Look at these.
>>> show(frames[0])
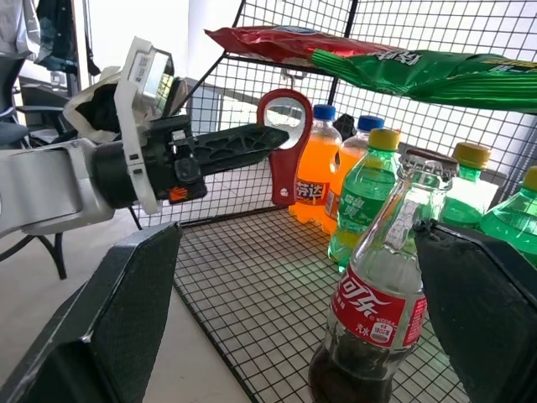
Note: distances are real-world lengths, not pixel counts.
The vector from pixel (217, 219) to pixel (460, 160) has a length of 11.1 in.
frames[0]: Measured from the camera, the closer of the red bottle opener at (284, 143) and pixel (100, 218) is pixel (100, 218).
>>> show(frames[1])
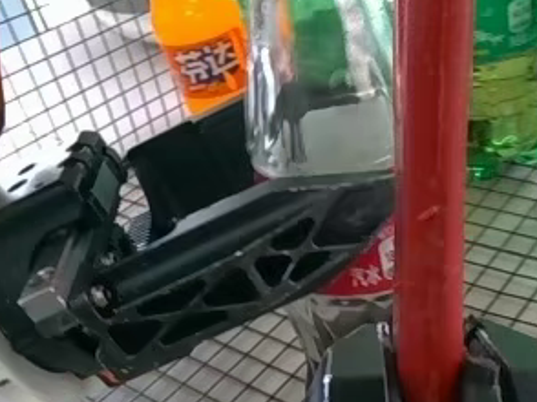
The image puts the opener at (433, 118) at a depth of 2.8 in.
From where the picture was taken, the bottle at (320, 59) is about 6.8 in away.
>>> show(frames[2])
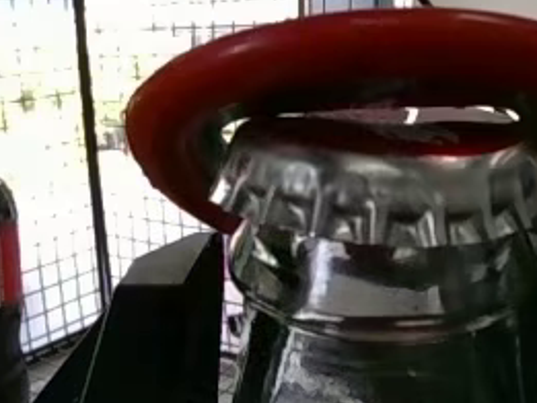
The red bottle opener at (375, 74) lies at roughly 2.7 in from the camera.
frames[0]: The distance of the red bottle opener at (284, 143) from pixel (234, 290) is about 5.9 in.
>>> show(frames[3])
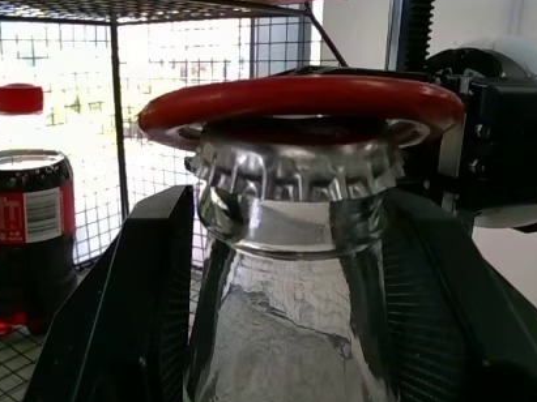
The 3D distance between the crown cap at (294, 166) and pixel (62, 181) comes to 10.6 in.
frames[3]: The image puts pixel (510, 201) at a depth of 5.9 in.
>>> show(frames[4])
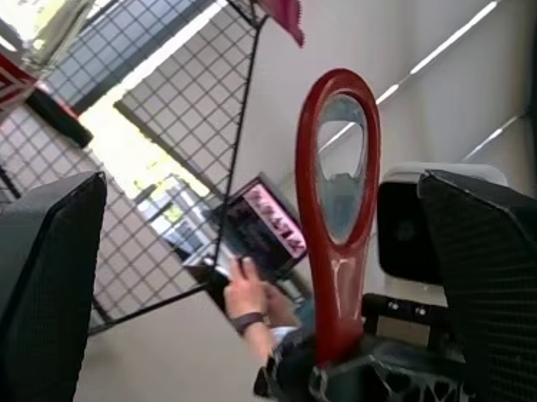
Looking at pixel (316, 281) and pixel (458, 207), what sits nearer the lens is pixel (458, 207).
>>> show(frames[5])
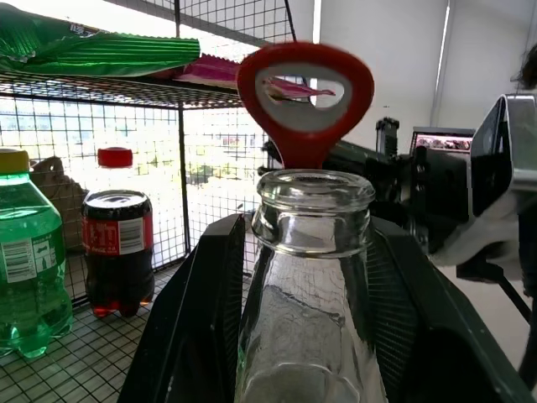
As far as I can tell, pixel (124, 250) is 11.5 in from the camera.
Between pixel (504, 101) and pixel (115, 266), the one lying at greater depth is pixel (115, 266).
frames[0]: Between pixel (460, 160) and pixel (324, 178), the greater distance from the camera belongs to pixel (324, 178).
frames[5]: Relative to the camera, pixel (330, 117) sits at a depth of 3.7 in.
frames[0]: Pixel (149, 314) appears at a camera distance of 3.0 in.
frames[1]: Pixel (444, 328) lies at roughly 2.9 in from the camera.
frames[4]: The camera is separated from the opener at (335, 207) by 5.8 in.
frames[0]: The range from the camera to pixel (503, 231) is 10.5 in.
